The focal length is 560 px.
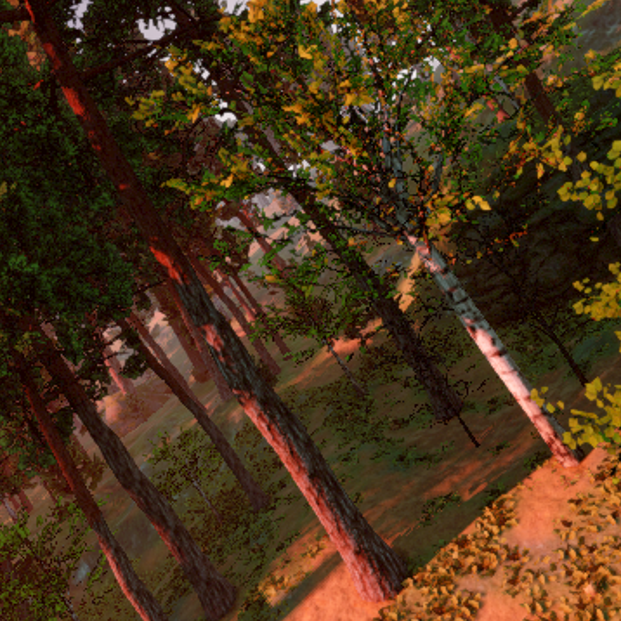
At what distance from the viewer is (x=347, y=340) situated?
42.6 meters

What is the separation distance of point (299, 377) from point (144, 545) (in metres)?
14.9

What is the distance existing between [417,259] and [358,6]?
784 inches

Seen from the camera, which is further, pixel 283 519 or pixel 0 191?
pixel 283 519

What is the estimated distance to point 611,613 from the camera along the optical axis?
1351cm

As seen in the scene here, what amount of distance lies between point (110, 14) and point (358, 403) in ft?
71.7

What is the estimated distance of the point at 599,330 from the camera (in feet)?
75.4

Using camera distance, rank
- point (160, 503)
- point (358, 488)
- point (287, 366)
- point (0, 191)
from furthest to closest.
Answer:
point (287, 366) > point (358, 488) > point (160, 503) > point (0, 191)

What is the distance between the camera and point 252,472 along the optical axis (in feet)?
110

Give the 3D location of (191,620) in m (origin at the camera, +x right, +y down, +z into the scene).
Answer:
(-4.82, 11.82, 22.45)

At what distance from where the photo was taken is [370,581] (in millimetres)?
17260

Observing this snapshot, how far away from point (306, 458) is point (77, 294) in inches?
337

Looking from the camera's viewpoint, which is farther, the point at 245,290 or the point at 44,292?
the point at 245,290

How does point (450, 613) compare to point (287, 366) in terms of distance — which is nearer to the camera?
point (450, 613)

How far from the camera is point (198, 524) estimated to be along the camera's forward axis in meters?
33.4

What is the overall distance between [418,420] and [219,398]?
23.1 m

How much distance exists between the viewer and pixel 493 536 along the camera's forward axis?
17031mm

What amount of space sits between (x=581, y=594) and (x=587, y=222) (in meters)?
16.9

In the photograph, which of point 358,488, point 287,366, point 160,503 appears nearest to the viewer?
point 160,503

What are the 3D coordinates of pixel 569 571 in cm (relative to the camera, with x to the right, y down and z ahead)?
(572, 587, 1485)

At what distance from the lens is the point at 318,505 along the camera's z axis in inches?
668

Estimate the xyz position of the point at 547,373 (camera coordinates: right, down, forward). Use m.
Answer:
(9.02, 2.30, 24.42)

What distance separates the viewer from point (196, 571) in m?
21.0
